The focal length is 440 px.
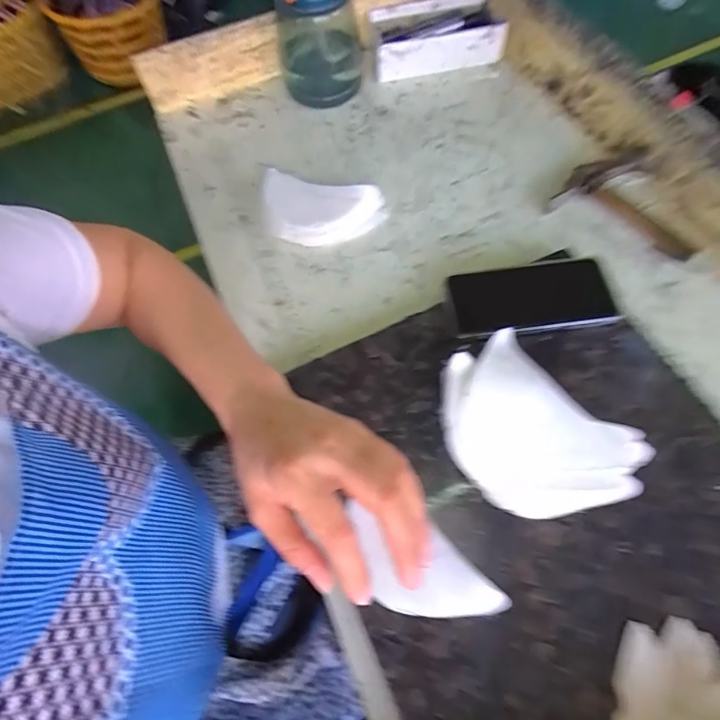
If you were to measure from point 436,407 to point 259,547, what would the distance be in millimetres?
216

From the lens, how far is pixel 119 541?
24.3cm

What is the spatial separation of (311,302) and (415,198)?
0.644 ft

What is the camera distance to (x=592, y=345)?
0.426m

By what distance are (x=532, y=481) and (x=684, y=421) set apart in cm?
15.9

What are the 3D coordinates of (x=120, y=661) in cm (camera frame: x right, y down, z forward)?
(-12.4, 15.5, 22.8)

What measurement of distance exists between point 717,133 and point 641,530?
418 mm

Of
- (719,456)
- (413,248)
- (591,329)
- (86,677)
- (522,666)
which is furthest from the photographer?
(413,248)

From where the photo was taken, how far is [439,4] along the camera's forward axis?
66.0cm

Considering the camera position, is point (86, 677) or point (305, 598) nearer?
point (86, 677)

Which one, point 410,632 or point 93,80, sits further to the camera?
point 93,80

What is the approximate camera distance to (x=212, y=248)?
540 mm

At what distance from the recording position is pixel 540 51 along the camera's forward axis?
2.059 ft

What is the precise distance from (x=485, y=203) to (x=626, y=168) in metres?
0.177

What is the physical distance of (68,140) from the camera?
75.54 inches

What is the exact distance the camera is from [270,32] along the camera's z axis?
0.618 metres

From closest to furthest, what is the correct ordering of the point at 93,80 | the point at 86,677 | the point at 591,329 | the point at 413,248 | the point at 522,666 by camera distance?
the point at 86,677
the point at 522,666
the point at 591,329
the point at 413,248
the point at 93,80

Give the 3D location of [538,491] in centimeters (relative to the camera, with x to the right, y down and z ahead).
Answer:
(14.1, 10.4, 35.0)

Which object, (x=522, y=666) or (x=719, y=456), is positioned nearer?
(x=522, y=666)

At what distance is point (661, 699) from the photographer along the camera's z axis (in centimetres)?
29.9

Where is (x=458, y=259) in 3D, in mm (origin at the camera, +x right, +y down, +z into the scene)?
(113, -115, 507)

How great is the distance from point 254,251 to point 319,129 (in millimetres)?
231

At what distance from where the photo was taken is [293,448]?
0.248 m
